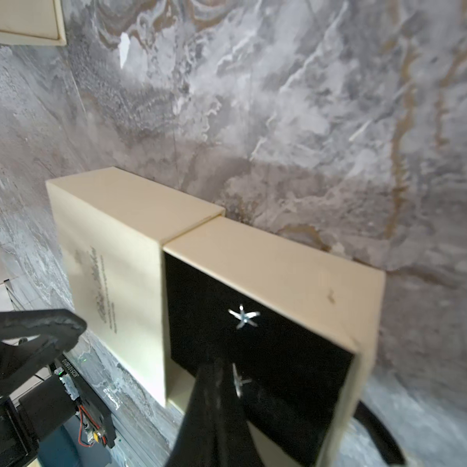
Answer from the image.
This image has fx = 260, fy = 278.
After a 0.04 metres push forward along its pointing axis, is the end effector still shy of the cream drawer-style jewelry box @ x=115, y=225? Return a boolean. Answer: false
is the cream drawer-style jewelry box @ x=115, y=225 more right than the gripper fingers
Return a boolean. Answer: false
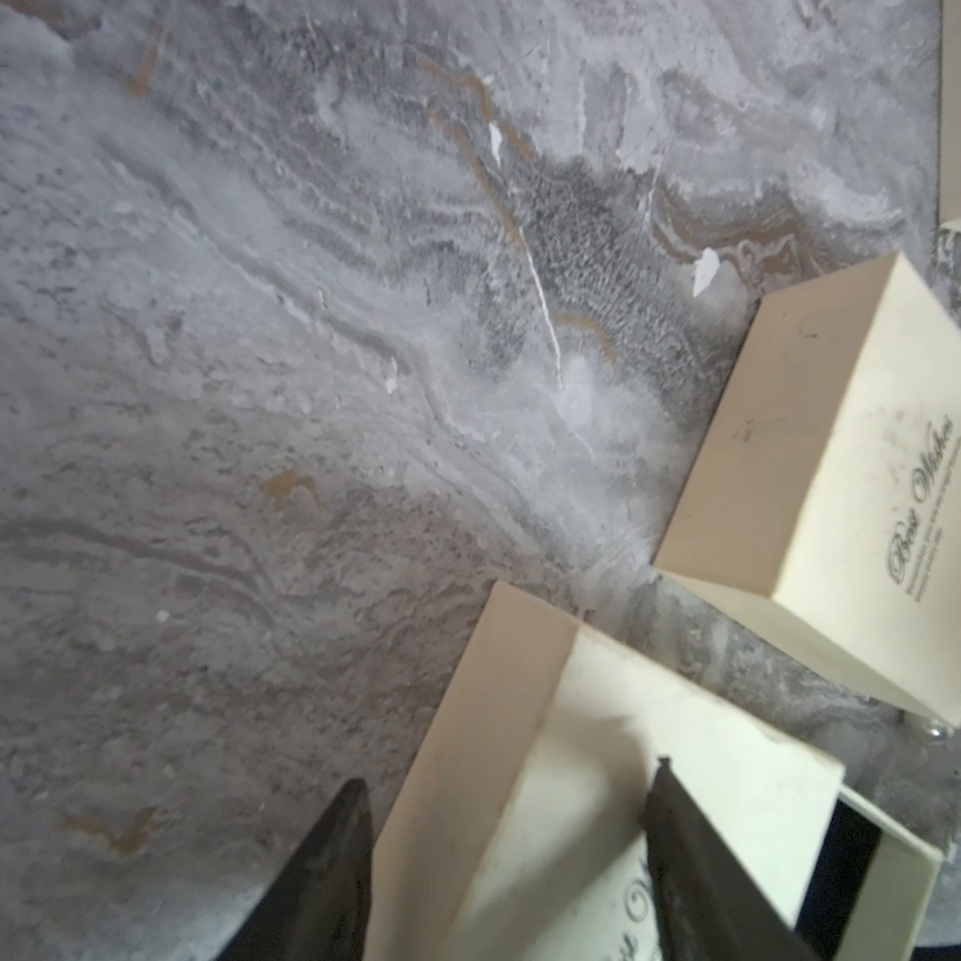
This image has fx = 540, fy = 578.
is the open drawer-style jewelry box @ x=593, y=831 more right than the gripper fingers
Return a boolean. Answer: true
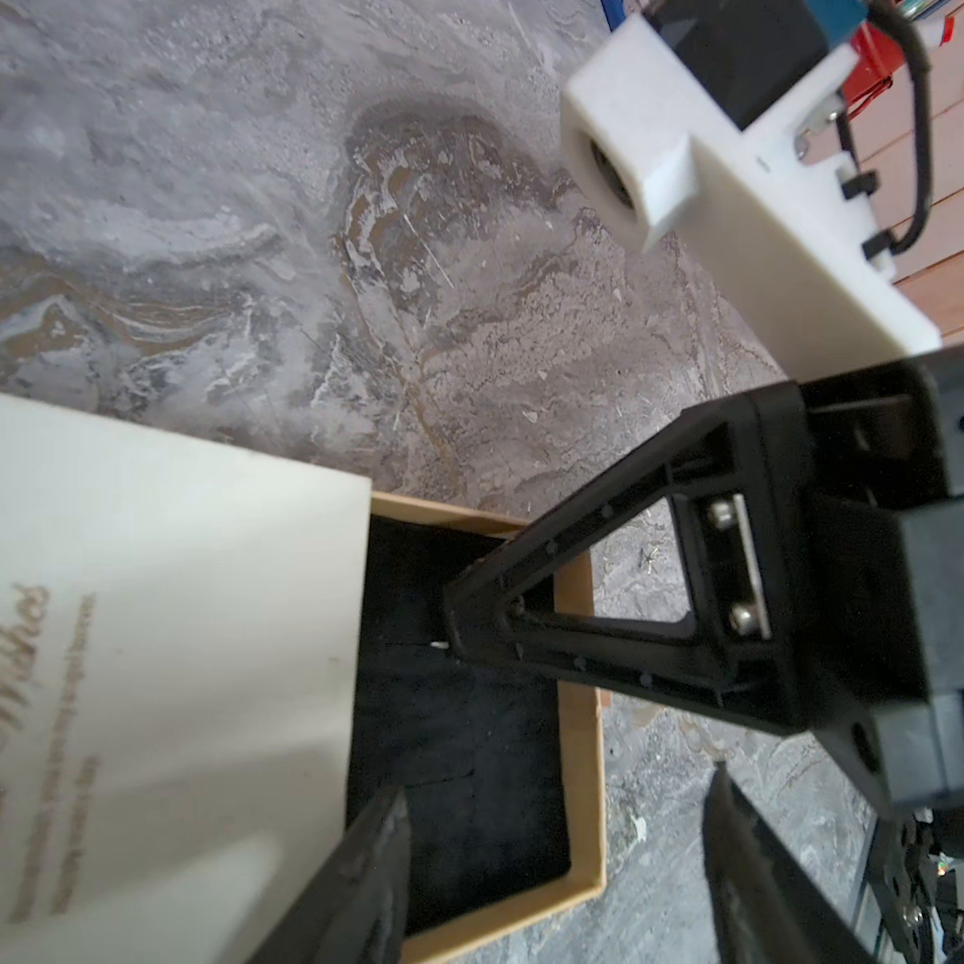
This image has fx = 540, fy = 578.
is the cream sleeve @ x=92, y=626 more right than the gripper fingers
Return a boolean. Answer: false
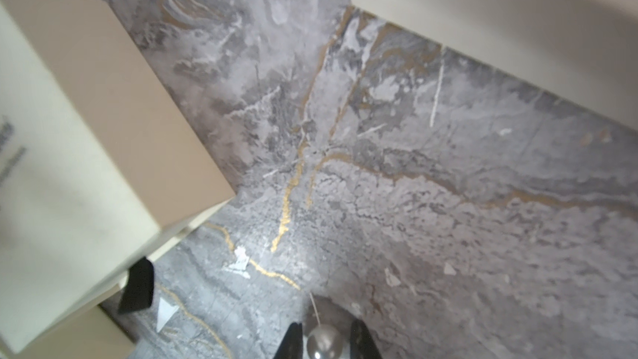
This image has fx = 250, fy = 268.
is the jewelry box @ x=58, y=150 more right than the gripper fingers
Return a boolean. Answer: false
